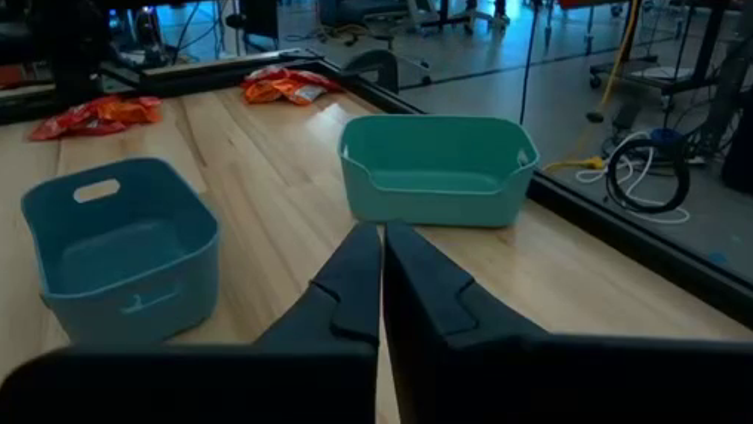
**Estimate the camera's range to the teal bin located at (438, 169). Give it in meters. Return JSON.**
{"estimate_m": 0.458}

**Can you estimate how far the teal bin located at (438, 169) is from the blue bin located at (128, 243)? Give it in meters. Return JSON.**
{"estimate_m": 0.280}

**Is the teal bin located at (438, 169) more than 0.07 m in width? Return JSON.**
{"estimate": true}

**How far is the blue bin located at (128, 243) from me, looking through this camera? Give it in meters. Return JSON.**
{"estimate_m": 0.380}

